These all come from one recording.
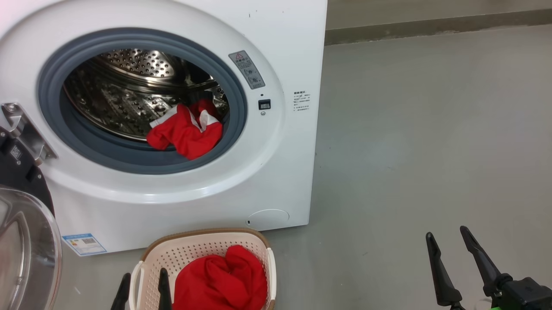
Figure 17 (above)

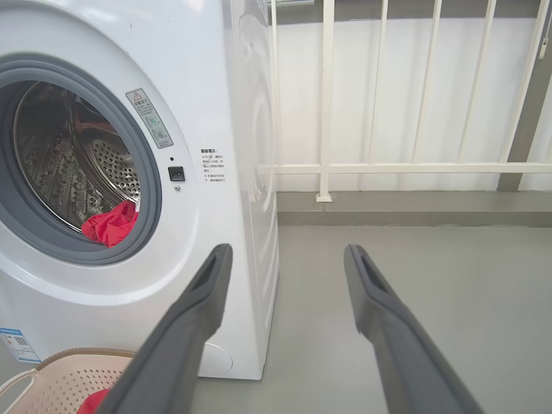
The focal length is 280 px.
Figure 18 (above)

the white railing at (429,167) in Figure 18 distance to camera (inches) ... 48.8
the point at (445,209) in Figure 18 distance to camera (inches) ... 46.5
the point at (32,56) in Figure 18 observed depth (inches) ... 14.7
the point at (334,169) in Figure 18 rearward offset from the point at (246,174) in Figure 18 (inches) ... 33.8
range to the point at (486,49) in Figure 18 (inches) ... 40.7
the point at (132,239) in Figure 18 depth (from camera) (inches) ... 18.2
